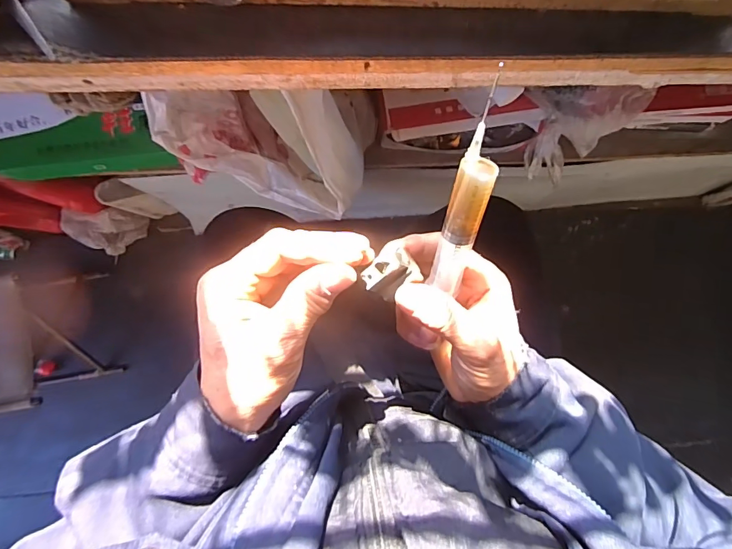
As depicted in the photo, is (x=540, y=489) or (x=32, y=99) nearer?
(x=540, y=489)

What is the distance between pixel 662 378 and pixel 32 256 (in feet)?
5.150

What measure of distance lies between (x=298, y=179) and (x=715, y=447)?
1.175m

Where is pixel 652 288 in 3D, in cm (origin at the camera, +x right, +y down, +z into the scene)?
(75.2, 3.8, 111.5)

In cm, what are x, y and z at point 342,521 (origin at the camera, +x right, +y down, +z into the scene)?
(-1.1, 12.4, 22.4)

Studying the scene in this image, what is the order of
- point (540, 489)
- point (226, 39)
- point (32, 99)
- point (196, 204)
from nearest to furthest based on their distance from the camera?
point (540, 489), point (226, 39), point (32, 99), point (196, 204)

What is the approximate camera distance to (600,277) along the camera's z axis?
113.4 centimetres

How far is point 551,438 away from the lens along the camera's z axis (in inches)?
11.66

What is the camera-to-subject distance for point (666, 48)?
0.964 ft

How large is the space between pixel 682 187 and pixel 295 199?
96.4 centimetres

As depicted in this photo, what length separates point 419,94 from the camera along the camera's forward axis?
1.985 feet

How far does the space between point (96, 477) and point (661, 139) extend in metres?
0.841

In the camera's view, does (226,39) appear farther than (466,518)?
Yes

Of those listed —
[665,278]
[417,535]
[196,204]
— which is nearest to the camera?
[417,535]

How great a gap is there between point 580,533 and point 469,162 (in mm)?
200

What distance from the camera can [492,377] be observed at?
27.9 cm

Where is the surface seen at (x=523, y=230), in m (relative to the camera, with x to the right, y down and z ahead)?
(0.403, -0.112, 1.107)

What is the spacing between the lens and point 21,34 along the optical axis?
0.288 metres

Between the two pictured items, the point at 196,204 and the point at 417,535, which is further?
the point at 196,204

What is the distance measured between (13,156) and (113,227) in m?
0.438

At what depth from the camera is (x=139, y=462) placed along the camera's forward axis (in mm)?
280

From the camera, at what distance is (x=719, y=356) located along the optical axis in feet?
3.480

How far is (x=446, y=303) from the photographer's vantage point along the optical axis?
27.2cm
